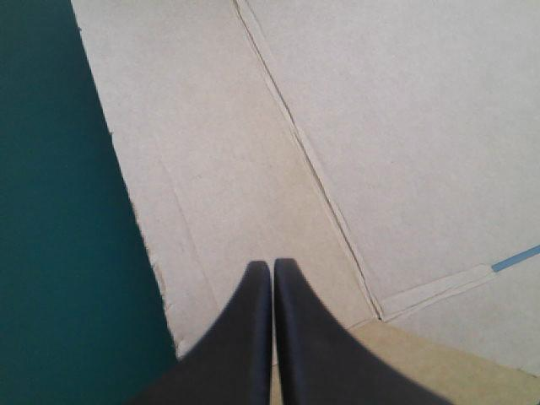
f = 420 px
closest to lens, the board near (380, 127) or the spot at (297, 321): The spot at (297, 321).
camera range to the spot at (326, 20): 26 centimetres.
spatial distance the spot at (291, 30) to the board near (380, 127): 8 centimetres.
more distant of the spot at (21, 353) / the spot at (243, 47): The spot at (243, 47).
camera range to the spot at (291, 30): 26 centimetres.
